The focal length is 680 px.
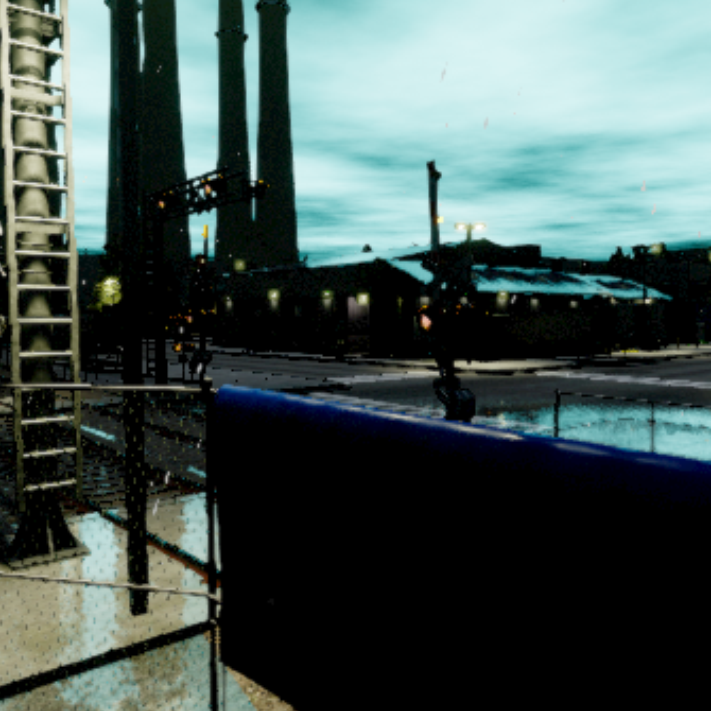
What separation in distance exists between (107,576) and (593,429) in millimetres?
15522

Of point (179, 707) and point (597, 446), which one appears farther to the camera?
point (179, 707)

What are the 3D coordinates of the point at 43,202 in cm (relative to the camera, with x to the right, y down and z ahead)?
(-450, -221, 1011)

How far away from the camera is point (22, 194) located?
9972 mm

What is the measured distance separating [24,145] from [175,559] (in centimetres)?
634

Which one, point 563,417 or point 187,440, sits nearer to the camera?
point 187,440

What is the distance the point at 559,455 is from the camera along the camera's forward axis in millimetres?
2671

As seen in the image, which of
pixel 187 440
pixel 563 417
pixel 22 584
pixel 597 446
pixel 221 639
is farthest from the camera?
pixel 563 417

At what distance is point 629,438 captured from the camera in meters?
19.2

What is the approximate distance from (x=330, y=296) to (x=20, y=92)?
167ft

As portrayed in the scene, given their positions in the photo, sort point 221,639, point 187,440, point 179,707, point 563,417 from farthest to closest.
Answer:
point 563,417 → point 187,440 → point 179,707 → point 221,639

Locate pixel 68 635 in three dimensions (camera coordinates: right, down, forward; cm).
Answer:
(-319, 315, 779)

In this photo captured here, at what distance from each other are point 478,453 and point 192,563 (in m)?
7.77

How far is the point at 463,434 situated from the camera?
309 centimetres

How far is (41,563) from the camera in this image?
9978mm

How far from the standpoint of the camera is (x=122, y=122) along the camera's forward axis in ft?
25.9

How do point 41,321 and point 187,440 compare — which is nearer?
point 41,321

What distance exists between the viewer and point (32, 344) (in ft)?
33.1

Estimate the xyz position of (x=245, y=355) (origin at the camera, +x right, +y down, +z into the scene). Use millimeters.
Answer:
(-10151, 54, 64228)

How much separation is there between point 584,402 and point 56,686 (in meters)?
25.8

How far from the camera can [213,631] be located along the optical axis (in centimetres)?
529

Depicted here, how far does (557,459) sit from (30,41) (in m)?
10.2

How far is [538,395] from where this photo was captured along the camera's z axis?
31.6 metres
